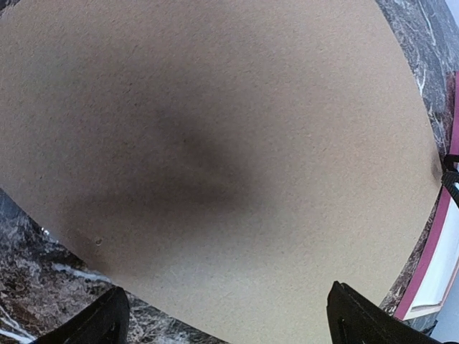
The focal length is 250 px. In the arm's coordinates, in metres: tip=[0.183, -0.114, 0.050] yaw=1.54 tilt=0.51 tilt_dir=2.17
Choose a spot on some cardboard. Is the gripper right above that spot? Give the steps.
Cardboard: at (241, 146)
Where the gripper would land: (198, 262)
Error right in the picture ~ 0.026 m
Error up in the picture ~ 0.063 m
Picture right, in the arm's axes = (cos(yaw), sin(yaw)) = (cos(1.54), sin(1.54)) = (0.031, 1.000)
Picture up, in the arm's axes = (-sin(yaw), cos(yaw)) = (-1.000, 0.031)
Move = error right * picture right + error up * picture up = 0.026 * (0.031, 1.000) + 0.063 * (-1.000, 0.031) = (-0.062, 0.028) m
Goal = tip + move = (0.183, -0.114) + (-0.062, 0.028) = (0.121, -0.086) m
Length of the move = sqrt((-0.062)**2 + 0.028**2) = 0.068 m
Lined up (within 0.02 m)? 0.068 >= 0.02, so no
